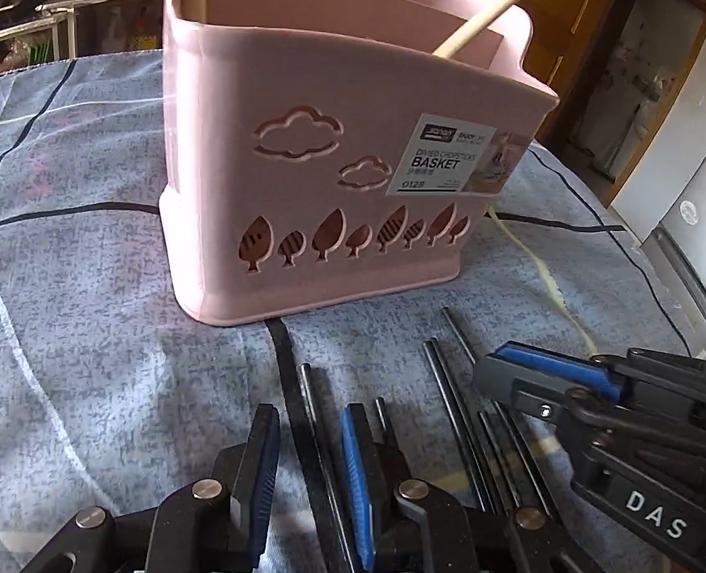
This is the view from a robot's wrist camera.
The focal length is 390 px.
is the pink basket seen at (x=318, y=129) further away than 50 millimeters from cam Answer: yes
Of the blue checked cloth seen at (x=37, y=317) and point (x=611, y=345), which one is farther from the camera? Answer: point (x=611, y=345)
Which one is more in the foreground, point (x=150, y=319) or point (x=181, y=158)? Answer: point (x=181, y=158)
Which of these two is further from the camera: the black chopsticks seen at (x=318, y=441), point (x=449, y=200)? Answer: point (x=449, y=200)
does point (x=56, y=108) exceed 100 millimeters in distance from the camera Answer: yes
